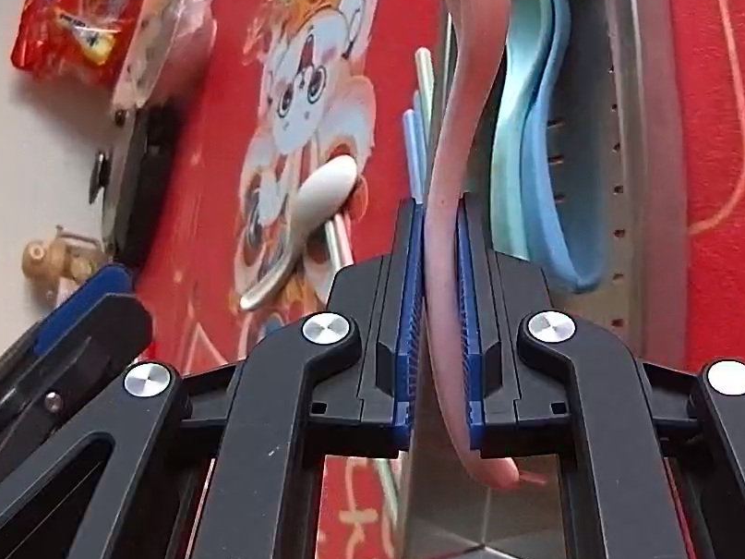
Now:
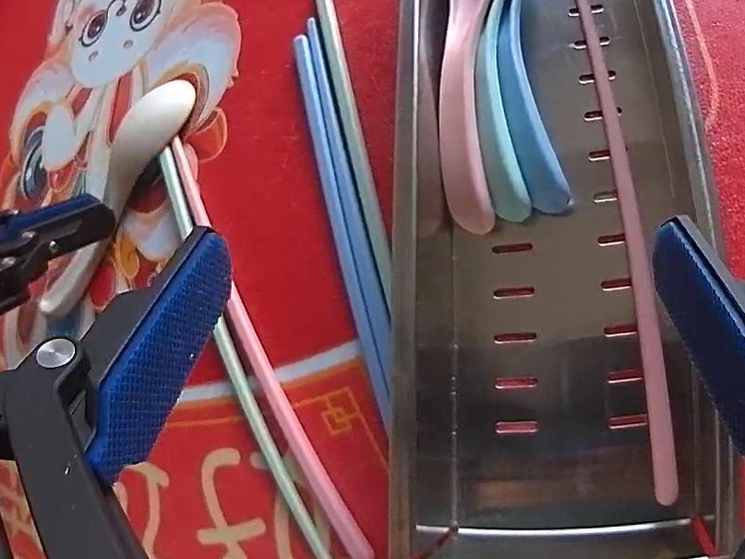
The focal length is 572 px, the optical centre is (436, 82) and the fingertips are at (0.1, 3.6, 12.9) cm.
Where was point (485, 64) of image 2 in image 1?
[504, 149]
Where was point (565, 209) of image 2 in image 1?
[585, 286]
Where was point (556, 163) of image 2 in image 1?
[561, 246]
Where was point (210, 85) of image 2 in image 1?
[357, 154]
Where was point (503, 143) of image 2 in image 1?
[513, 230]
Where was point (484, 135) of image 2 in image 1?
[497, 223]
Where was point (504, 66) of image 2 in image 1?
[525, 147]
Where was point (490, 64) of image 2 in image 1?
[511, 148]
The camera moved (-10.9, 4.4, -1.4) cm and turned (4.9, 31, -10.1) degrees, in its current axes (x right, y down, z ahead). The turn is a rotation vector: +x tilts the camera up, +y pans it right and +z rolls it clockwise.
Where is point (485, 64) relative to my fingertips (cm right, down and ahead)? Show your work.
In image 1: (504, 149)
Lens distortion: small
Without the rotation = (504, 149) rotated by (-4.9, -31, 10.1) degrees = (159, 191)
Parallax in x = 159 - 485 = -326 px
Pixels from centre = 159 - 436 = -277 px
Depth = (focal length * move right - pixels from centre * move ahead) / parallax = (572 * (-10.9) - (-277) * (-1.4)) / (-326) = (-6234.8 - 387.8) / (-326) = -6622.6 / (-326) = 20.3 cm
Right of the camera = (x - centre x) * depth / focal length = (485 - 436) * 20.3 / 572 = 1.7 cm
Down from the camera = (y - centre y) * depth / focal length = (64 - 82) * 20.3 / 572 = -0.6 cm
From the fingertips = (right, down, depth) - fingertips = (1.7, -0.6, 20.3) - (0.1, 3.6, 12.9) = (1.6, -4.2, 7.4) cm
Is that point where the fingertips would close? no
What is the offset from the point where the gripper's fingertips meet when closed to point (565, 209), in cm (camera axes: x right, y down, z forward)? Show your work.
In image 1: (585, 286)
Lens distortion: large, but it has little effect on this depth
Without the rotation = (585, 286) rotated by (-4.9, -31, 10.1) degrees = (222, 346)
Parallax in x = 222 - 565 = -343 px
Pixels from centre = 222 - 436 = -214 px
Depth = (focal length * move right - pixels from centre * move ahead) / parallax = (572 * (-10.9) - (-214) * (-1.4)) / (-343) = (-6234.8 - 299.6) / (-343) = -6534.4 / (-343) = 19.1 cm
Right of the camera ~ 4.5 cm
Down from the camera ~ 4.3 cm
From the fingertips = (right, down, depth) - fingertips = (4.5, 4.3, 19.1) - (0.1, 3.6, 12.9) = (4.4, 0.7, 6.2) cm
Is that point where the fingertips would close? no
